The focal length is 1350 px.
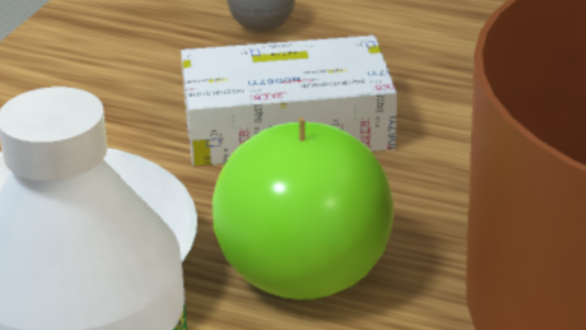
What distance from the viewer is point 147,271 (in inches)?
15.67

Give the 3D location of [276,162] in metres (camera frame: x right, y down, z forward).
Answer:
(-0.007, -0.001, 0.552)

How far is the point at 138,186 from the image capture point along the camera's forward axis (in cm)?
62.5

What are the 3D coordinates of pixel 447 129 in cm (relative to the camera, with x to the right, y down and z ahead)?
(8.0, -1.8, 70.2)

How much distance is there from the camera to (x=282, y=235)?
1.788 feet

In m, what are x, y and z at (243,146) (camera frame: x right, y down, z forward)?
(-0.021, -0.008, 0.574)

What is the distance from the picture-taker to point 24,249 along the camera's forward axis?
38.7 cm

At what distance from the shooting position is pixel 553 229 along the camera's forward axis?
0.486 m

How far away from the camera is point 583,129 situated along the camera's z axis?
25.19 inches

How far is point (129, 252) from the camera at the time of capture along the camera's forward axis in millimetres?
394

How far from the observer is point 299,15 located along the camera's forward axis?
81.2 centimetres

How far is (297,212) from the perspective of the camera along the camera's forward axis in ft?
1.781
